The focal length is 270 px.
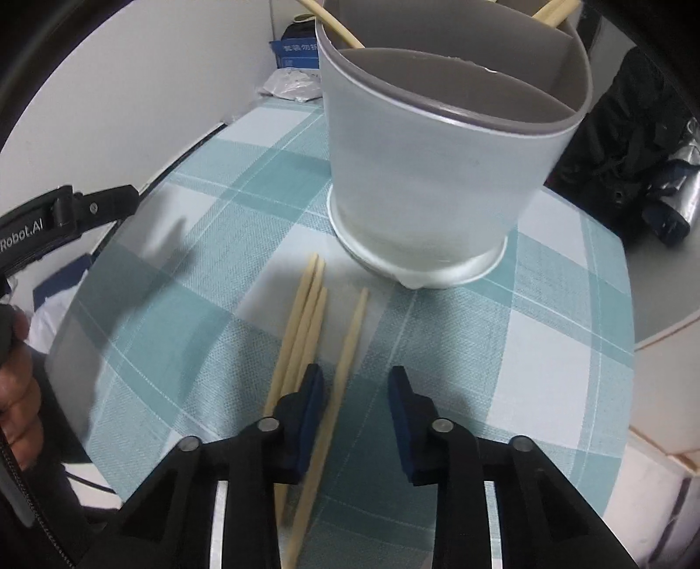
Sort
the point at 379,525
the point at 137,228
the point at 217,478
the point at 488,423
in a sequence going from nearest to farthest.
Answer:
the point at 217,478
the point at 379,525
the point at 488,423
the point at 137,228

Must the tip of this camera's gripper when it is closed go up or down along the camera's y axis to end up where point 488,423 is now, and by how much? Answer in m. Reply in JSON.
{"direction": "down", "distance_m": 0.025}

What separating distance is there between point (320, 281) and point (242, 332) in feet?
0.167

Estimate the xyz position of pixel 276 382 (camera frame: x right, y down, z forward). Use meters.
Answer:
(-0.039, 0.038, 0.122)

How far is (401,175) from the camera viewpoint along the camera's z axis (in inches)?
3.34

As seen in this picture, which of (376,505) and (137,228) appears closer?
(376,505)

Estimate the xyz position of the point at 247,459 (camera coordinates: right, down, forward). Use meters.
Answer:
(-0.030, 0.043, 0.062)

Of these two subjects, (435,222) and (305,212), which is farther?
(305,212)

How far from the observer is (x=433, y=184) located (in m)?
0.083

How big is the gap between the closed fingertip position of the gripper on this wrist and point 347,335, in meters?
0.022

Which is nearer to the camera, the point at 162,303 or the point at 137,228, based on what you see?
the point at 162,303

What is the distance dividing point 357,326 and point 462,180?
86 mm

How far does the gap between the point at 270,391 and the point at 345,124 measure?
118mm

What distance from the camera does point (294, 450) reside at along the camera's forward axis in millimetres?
71

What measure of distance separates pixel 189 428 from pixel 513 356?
0.591 feet

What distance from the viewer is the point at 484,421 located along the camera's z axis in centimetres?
11.7

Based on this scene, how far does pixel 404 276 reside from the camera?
139 millimetres

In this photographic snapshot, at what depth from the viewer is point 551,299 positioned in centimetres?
14.8

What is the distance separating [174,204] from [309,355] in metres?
0.168

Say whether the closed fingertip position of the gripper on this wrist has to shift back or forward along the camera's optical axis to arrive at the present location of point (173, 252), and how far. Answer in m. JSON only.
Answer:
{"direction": "forward", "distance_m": 0.022}

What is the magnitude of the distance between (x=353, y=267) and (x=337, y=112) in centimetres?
8.7

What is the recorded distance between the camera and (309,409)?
90mm

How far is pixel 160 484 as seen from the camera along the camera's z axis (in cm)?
4.7

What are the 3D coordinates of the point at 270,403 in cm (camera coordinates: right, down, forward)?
(-4.1, 4.7, 11.7)

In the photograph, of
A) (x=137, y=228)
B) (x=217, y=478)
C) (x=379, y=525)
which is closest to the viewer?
(x=217, y=478)

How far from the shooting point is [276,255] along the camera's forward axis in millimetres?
153

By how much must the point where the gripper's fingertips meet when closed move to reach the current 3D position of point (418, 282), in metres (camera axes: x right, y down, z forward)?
(0.031, -0.048, 0.010)
